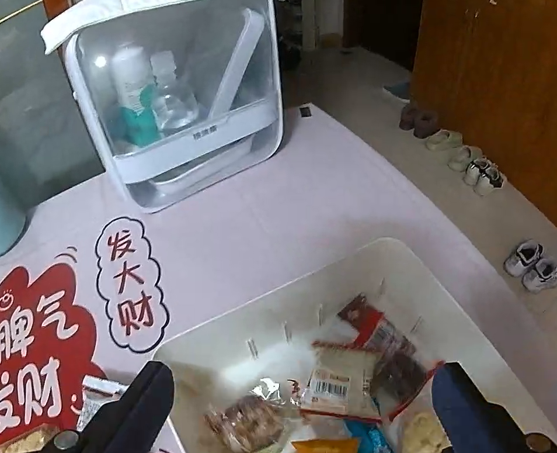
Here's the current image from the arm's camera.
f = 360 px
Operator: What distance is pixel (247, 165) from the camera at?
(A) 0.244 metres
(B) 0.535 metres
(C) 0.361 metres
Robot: (B)
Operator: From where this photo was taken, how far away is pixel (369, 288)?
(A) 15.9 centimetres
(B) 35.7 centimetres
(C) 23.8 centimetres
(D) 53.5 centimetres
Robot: (B)
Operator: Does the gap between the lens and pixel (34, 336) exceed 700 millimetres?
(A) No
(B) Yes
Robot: (A)
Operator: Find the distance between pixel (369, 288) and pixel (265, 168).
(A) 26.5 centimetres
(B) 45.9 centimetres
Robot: (A)
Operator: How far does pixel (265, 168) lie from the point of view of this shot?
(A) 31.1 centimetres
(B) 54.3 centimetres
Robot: (B)
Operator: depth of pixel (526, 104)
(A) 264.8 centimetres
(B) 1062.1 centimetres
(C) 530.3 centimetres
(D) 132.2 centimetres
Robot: (D)
